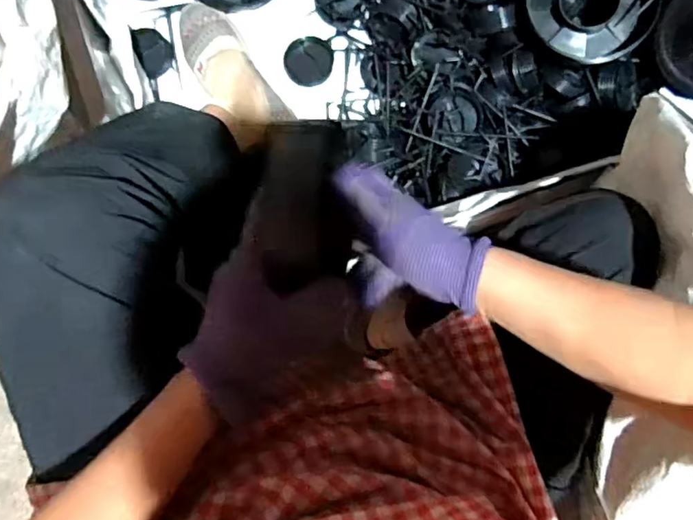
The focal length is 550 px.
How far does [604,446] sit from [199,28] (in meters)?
0.65

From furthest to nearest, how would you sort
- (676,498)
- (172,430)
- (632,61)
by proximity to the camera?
(632,61) → (676,498) → (172,430)

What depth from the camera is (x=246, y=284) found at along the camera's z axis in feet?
1.20

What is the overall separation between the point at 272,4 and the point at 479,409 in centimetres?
58.5

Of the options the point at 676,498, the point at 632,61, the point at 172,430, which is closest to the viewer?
the point at 172,430

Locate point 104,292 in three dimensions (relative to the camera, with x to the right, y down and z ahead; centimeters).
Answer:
(-16.4, 2.0, 37.9)

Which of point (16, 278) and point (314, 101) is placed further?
point (314, 101)

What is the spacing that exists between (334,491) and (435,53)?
0.54 meters

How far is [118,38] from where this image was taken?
672 mm

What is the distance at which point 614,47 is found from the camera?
64.4 cm

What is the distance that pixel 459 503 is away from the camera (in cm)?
34.6

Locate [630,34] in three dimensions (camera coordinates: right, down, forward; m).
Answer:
(0.347, -0.277, 0.636)

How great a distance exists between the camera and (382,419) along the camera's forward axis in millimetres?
430

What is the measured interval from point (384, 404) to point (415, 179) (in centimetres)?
34.3

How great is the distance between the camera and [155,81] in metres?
0.76

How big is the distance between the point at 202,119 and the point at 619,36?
515 mm

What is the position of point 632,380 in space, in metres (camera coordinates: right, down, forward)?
(0.167, 0.069, 0.324)

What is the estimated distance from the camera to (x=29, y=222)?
355 mm

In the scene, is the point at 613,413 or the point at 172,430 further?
the point at 613,413

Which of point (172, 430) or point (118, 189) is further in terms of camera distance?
point (118, 189)

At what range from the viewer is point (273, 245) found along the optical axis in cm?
37.0

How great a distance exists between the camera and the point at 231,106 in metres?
0.64

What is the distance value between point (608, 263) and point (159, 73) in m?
0.62
